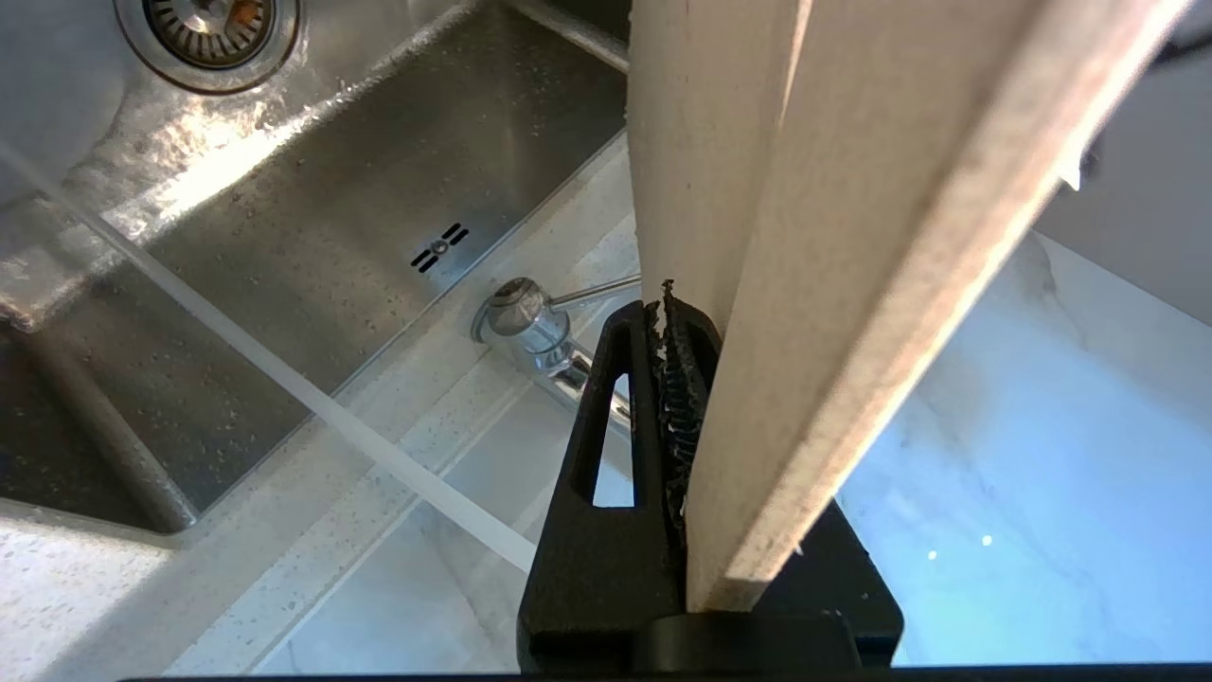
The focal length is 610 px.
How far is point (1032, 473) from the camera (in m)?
0.519
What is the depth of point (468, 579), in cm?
45.9
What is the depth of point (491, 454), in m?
0.497
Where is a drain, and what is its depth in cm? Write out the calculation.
Location: (212, 44)
Edges: (132, 46), (292, 46)
Size in the image = 292 - 132 = 160 px
Physical size ≈ 9.9 cm
Distance = focal length · physical size / size in the image = 610 · 9.9 / 160 = 37.7 cm
